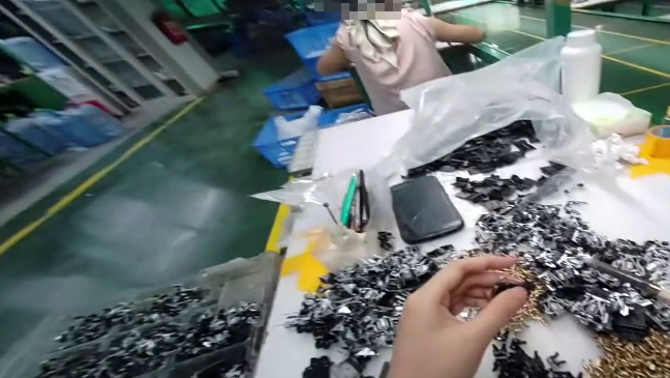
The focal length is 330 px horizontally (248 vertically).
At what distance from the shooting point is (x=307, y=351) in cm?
33.9

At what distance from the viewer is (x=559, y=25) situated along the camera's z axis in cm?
57.1

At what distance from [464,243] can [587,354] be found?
0.191 m

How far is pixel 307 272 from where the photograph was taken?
0.453 metres

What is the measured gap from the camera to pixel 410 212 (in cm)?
56.1

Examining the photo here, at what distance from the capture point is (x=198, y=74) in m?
5.410

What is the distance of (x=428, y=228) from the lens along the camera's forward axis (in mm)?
497

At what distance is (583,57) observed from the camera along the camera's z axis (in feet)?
1.458

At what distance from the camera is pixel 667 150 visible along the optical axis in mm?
332

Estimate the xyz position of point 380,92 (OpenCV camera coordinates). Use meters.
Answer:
(0.172, -0.494, 1.333)

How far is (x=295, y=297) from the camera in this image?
0.408 metres

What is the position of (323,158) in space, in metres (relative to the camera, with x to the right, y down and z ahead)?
(-0.016, -0.084, 0.762)

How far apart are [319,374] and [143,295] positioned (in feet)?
1.793

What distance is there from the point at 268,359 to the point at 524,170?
0.433m

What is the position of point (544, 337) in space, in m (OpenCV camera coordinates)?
(0.168, 0.169, 0.232)
